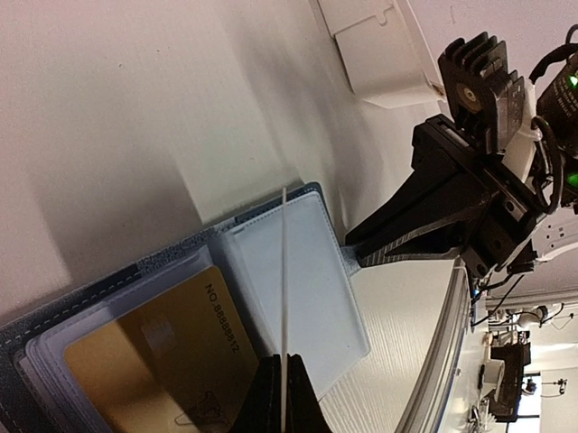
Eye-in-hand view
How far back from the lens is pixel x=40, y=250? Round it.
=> Around 7 cm
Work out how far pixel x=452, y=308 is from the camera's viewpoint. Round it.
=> Around 37 cm
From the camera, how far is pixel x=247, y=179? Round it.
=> Around 13 cm
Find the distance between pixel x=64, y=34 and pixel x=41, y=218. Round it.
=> Around 6 cm
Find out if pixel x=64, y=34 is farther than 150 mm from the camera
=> No
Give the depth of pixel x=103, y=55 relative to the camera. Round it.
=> Around 9 cm
